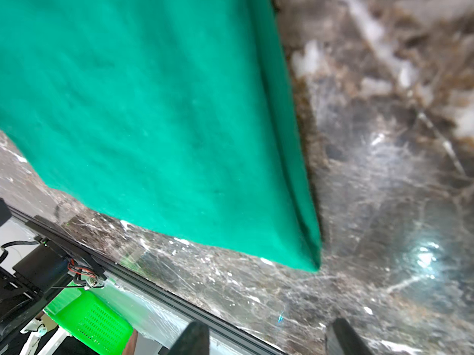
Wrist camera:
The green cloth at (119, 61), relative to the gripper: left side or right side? Left.
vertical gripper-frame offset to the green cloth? Up by 3.3 inches.
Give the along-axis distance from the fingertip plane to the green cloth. 1.0 inches.
